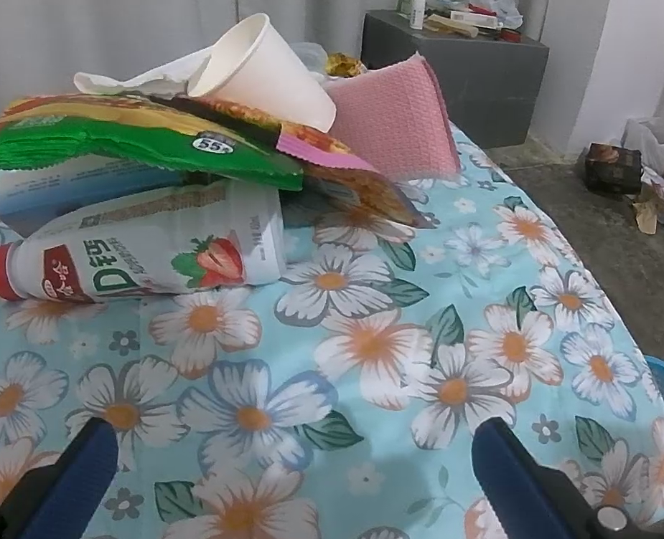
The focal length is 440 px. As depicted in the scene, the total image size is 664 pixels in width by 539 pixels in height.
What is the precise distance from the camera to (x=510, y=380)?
23.3cm

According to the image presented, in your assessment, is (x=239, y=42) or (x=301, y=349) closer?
(x=301, y=349)

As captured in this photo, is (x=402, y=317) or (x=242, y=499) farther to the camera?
(x=402, y=317)

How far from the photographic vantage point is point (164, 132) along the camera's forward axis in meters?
0.145

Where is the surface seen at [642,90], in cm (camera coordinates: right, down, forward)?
(125.3, -73.6, 134.3)

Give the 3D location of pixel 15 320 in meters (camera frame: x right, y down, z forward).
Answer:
(-0.209, 0.030, 0.238)

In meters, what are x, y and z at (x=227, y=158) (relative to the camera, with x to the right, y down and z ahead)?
(-0.037, -0.041, 0.154)

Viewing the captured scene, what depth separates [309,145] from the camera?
227 mm

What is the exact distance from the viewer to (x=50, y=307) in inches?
9.81

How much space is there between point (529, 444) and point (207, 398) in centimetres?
17.1

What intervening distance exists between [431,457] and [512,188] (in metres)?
0.278

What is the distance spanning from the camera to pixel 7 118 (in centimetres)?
14.3

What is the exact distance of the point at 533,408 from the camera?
220mm

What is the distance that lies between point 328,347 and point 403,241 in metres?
0.112

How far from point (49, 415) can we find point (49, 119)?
6.13 inches

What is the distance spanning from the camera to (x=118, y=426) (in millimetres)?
195

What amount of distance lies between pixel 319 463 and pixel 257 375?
59 millimetres

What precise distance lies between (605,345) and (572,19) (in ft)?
4.901

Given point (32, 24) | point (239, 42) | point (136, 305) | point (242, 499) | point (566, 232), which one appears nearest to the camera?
point (242, 499)

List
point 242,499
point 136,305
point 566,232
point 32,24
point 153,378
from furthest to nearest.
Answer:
point 566,232, point 32,24, point 136,305, point 153,378, point 242,499

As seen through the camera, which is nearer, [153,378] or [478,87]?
[153,378]

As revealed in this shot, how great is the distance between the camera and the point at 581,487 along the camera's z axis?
0.186 m

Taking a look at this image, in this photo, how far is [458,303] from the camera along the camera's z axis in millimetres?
274
